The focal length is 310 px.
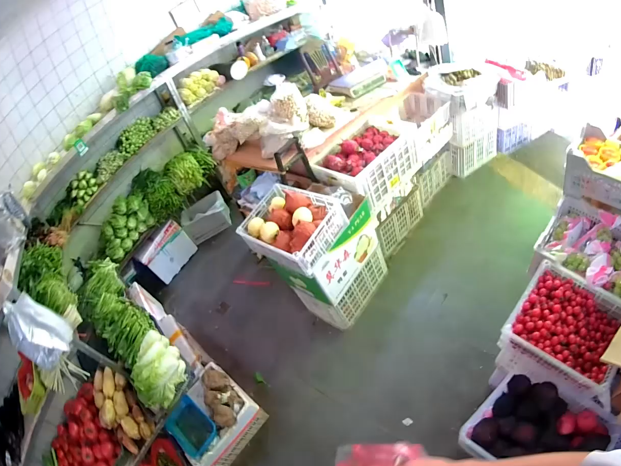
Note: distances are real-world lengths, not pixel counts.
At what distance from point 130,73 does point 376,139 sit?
214.5cm

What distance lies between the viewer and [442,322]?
1580 millimetres

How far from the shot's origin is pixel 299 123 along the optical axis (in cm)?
163.3

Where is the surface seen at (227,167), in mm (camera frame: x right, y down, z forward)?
(-615, -466, 2185)

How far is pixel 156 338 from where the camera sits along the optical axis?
1.259 m

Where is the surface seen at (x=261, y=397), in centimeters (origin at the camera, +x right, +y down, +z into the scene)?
(-36.4, 102.3, 177.9)

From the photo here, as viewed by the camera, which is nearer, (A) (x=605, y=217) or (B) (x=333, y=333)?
(A) (x=605, y=217)

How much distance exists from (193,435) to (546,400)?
159.9cm

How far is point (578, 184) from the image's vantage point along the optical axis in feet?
2.921

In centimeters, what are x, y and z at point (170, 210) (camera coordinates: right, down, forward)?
(-118.7, -18.1, 242.8)

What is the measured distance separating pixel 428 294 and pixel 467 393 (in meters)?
0.639

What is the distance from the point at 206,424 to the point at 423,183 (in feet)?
6.621

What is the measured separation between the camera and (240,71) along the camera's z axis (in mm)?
2455

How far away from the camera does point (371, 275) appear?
173.3cm

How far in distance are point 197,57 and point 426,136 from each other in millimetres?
2010

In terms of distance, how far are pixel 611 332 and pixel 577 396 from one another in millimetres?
252

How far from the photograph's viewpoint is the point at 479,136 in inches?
81.01

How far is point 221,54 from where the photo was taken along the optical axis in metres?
3.010

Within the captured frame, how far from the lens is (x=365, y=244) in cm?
158.0

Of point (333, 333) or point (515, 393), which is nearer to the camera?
point (515, 393)
